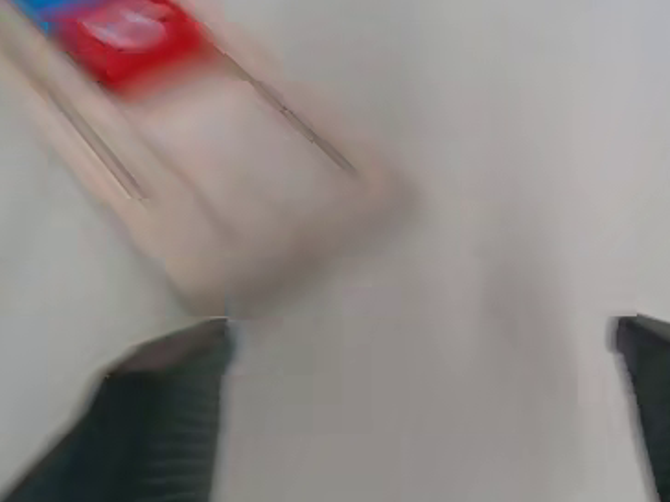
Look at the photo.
What's the distance to pixel (161,289) from the camera position?
Answer:
6.3 inches.
What's the 3D distance pixel (335,98) to pixel (81,223)?
Answer:
2.9 inches.
what's the real distance pixel (422,120) to pixel (240,135)
Answer:
1.9 inches.
If I drew a straight line from pixel (161,289) to pixel (124,247), how long would it be?
Answer:
0.6 inches.
I want to know how far pixel (214,118) is from the camera.
Answer:
7.6 inches.
Please report the distance between the lens and pixel (335,98).
Answer:
7.8 inches.
camera to pixel (81,223) distance pls
Answer:
6.9 inches.
